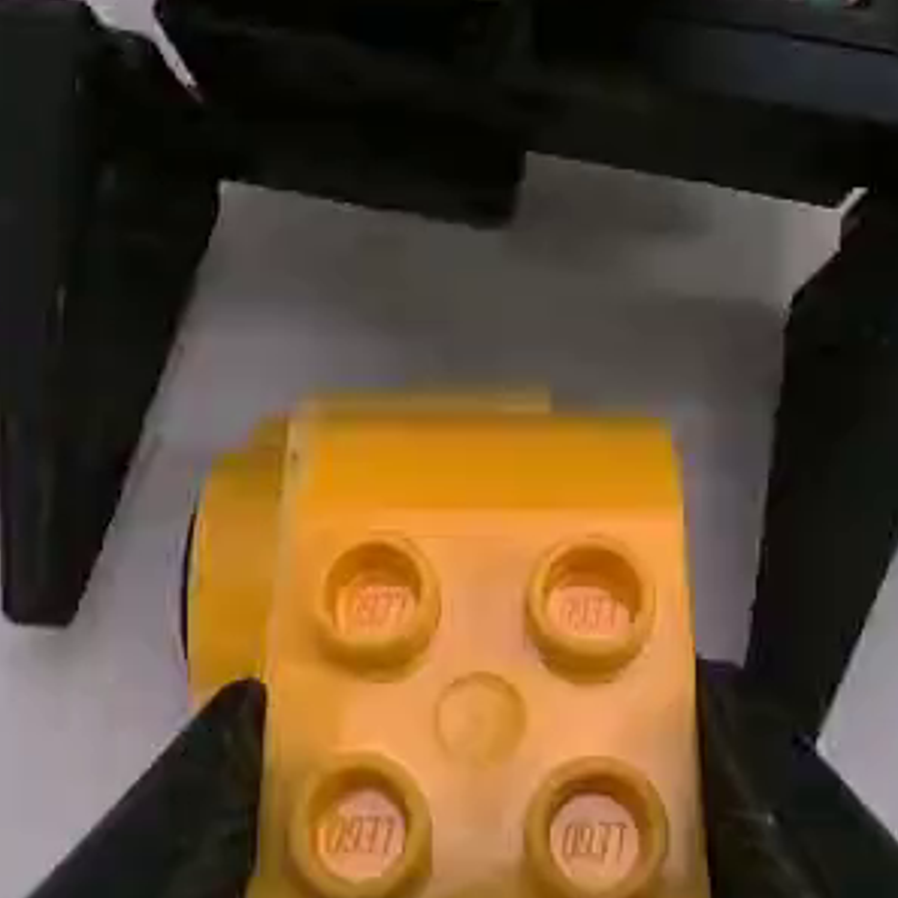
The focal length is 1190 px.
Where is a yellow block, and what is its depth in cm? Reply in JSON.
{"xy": [476, 660], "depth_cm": 8.7}
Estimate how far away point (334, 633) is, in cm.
8.6
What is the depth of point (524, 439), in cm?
10.0
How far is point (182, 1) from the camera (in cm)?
14.9
